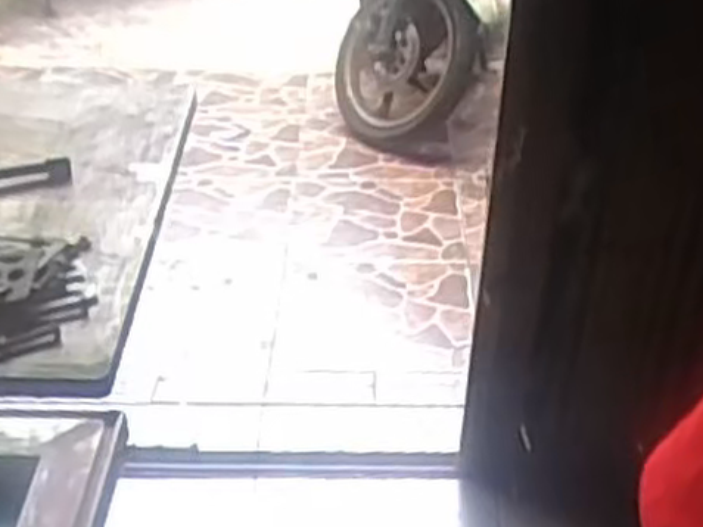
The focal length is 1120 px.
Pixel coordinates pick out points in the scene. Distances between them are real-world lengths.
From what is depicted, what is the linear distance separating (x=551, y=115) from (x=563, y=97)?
0.103ft

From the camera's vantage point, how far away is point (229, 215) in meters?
2.696

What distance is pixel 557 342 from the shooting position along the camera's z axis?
175.1 cm

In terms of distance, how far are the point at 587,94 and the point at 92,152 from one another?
719mm

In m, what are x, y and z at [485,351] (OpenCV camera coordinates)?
(0.206, 0.134, 1.715)

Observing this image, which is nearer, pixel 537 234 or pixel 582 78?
pixel 582 78

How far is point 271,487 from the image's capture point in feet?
6.103

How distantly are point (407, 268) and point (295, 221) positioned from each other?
0.341 metres

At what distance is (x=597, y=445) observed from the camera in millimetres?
1889

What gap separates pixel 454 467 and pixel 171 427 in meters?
0.495

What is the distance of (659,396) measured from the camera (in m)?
1.889

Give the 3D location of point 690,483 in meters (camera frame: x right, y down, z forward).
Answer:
(0.106, 0.069, 0.347)

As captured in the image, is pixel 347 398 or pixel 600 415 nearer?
pixel 600 415

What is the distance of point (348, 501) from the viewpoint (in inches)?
73.18

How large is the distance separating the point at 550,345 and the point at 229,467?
1.876ft

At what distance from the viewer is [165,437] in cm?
195.7

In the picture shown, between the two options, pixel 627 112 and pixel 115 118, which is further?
pixel 627 112

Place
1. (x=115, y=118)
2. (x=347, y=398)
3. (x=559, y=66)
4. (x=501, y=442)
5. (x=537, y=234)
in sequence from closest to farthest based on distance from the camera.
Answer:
(x=115, y=118) < (x=559, y=66) < (x=537, y=234) < (x=501, y=442) < (x=347, y=398)

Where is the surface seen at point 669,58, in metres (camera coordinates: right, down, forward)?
(0.405, -0.262, 1.413)

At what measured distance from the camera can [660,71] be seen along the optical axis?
4.690ft

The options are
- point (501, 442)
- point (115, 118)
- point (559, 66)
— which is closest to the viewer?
point (115, 118)

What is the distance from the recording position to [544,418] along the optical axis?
1.840 m

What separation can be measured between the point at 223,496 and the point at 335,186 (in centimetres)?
117.5
